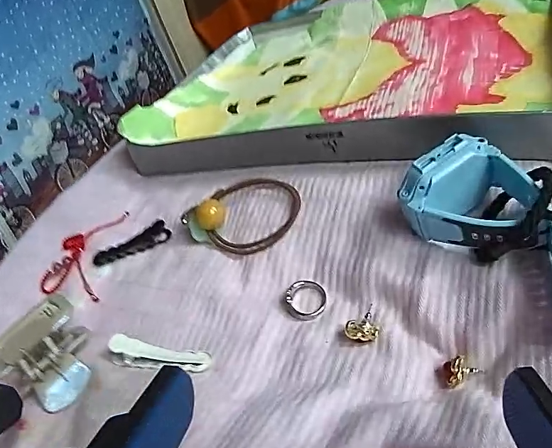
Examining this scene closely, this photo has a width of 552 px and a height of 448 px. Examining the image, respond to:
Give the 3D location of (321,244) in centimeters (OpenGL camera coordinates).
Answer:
(2.4, -1.1, -23.0)

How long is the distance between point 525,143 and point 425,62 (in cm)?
16.5

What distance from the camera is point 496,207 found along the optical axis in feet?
0.655

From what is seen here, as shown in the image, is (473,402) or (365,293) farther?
(365,293)

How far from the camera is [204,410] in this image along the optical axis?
170 mm

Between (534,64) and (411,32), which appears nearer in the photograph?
(534,64)

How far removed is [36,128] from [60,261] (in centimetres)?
73.9

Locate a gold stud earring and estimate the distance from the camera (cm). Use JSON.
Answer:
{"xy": [361, 330], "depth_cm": 18.7}

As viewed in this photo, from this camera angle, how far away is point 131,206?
0.321 m

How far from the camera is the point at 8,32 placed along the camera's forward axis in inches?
31.19

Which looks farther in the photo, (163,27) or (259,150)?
(163,27)

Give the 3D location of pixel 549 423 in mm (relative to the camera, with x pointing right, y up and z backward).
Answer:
(56, -42, -72)

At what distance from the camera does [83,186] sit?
36.1cm

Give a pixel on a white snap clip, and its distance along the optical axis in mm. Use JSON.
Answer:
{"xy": [160, 353], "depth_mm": 204}

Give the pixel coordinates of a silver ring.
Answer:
(304, 302)

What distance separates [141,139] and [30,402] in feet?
0.736

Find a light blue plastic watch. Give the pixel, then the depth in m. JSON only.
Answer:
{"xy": [469, 201], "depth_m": 0.202}

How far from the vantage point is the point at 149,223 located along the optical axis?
298 millimetres

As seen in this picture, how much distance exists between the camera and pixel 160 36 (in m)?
1.301

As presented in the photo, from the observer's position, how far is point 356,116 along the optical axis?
30.4cm

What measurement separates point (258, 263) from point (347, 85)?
186mm

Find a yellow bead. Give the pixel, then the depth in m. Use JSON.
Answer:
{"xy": [209, 214], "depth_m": 0.255}

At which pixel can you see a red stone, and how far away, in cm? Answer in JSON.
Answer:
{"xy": [455, 371], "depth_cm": 15.6}
